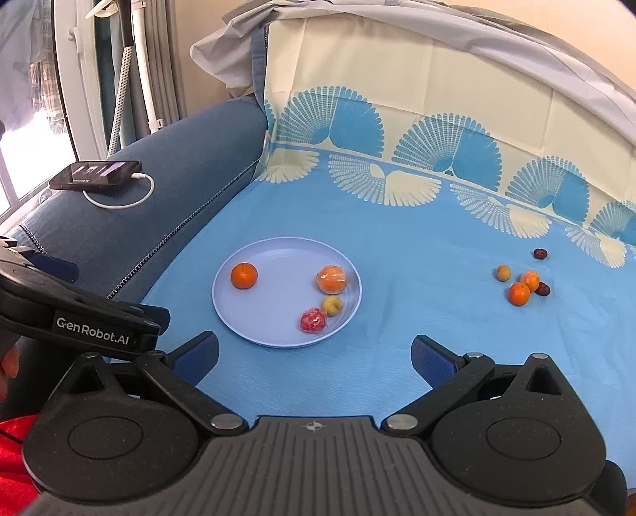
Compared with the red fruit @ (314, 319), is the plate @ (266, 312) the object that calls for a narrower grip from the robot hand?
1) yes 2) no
2
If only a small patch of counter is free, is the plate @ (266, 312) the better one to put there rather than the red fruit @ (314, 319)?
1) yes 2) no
2
